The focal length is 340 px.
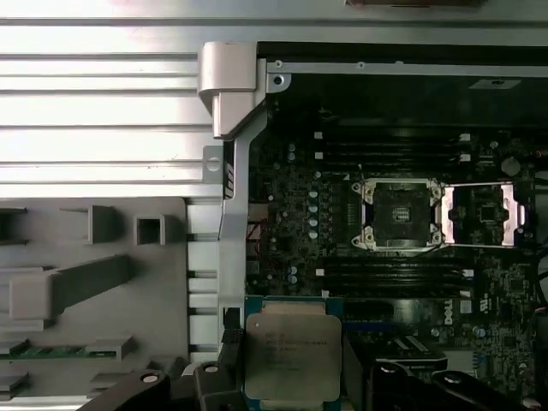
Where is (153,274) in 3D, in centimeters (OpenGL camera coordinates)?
(-12.6, -7.0, -36.1)

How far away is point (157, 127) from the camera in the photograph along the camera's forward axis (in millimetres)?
373

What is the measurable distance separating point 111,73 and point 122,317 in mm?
267

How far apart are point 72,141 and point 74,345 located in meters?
0.220

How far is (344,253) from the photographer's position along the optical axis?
0.348 m

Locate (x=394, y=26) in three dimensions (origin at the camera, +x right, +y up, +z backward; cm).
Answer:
(13.8, 20.5, -38.0)

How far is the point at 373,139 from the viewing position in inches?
13.80

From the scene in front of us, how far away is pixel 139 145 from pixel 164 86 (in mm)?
71

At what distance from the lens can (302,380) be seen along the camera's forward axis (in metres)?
0.149

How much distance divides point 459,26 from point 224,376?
0.441m

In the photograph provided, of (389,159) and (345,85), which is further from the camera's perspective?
(389,159)

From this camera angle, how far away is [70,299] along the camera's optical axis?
0.811 feet

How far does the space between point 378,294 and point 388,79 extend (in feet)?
0.720

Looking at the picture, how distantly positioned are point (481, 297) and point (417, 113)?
0.665 feet

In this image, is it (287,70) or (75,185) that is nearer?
(287,70)

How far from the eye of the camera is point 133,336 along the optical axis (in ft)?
1.177

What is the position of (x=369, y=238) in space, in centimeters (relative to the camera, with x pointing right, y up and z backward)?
(9.9, -3.0, -34.8)

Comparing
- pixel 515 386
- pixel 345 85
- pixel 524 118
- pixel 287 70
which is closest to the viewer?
pixel 287 70

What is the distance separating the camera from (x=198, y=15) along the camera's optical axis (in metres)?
0.377

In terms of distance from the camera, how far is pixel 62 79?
1.227 ft

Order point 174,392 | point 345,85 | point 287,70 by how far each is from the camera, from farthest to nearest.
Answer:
point 345,85 → point 287,70 → point 174,392

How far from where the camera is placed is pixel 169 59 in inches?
14.79
